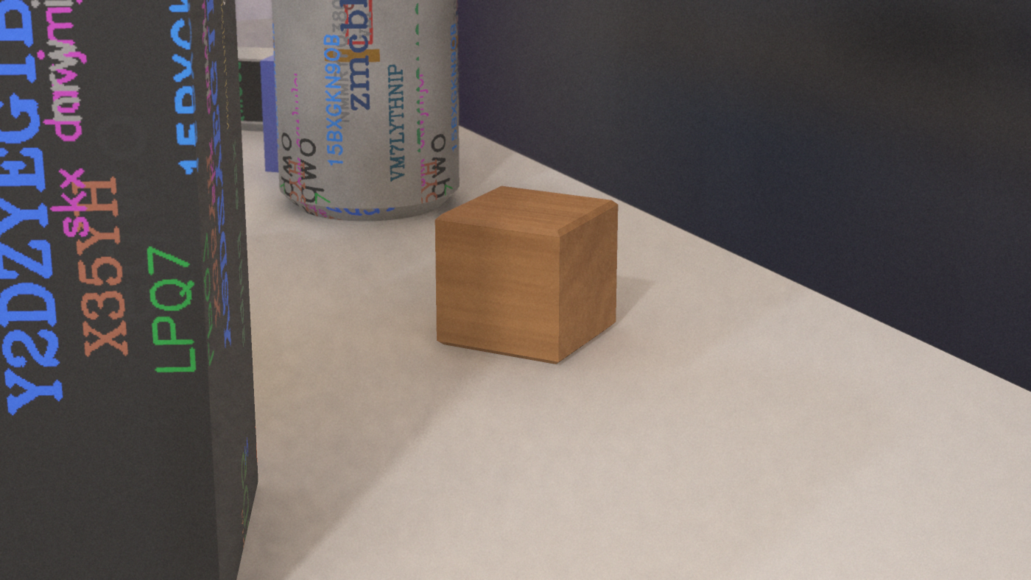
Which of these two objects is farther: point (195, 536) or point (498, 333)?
point (498, 333)

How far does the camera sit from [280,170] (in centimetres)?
60.7

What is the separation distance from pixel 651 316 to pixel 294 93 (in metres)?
0.159

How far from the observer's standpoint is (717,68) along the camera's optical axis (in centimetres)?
77.5

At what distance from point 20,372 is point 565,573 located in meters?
0.113

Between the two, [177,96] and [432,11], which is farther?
[432,11]

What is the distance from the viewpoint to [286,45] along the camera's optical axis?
584mm

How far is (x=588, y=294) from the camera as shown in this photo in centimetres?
47.1

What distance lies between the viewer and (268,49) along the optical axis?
0.717 meters

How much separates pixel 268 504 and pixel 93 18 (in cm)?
13.1

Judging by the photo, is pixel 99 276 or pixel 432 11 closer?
pixel 99 276

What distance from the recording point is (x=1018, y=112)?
607mm

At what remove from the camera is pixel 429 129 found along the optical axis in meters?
0.590

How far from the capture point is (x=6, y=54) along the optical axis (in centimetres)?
28.7

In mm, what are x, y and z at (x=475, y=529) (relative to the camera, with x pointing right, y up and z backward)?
(-8, -50, -367)

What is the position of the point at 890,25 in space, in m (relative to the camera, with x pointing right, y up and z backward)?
(0.142, 0.100, -0.663)

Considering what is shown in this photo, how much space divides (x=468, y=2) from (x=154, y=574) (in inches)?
28.30
